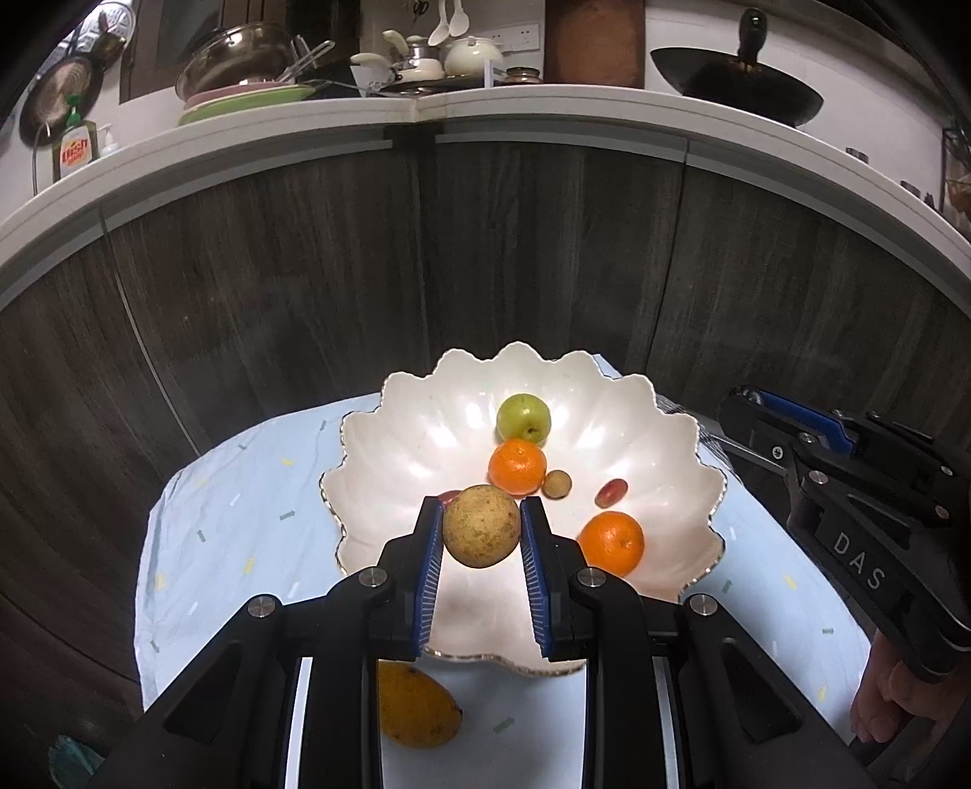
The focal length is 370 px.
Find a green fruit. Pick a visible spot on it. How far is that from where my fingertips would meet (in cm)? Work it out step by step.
Where the fingertips would meet: pixel (479, 508), depth ≈ 13.1 cm
Green fruit: pixel (524, 416), depth ≈ 30.8 cm
Ahead = object depth - fingertip depth = 30.8 - 13.1 = 17.7 cm
Right of the fingertips ≈ 3.7 cm
Down from the fingertips ≈ -3.1 cm
Total distance = √(ahead² + right² + down²) = √(17.7² + 3.7² + (-3.1)²) = 18.3 cm
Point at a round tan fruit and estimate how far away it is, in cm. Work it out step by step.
Location: (481, 525)
Edge pixels: (481, 484), (481, 568)
Apparent size = 568 - 484 = 84 px
True size ≈ 2.6 cm
Distance from the camera = focal length · true size / apparent size = 370 · 2.6 / 84 = 11.5 cm
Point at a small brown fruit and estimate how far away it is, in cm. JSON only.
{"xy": [556, 484], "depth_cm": 28.2}
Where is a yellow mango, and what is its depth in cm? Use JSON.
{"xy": [416, 704], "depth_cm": 15.2}
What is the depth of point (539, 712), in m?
0.171
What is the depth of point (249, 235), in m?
0.324
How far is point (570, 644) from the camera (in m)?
0.065
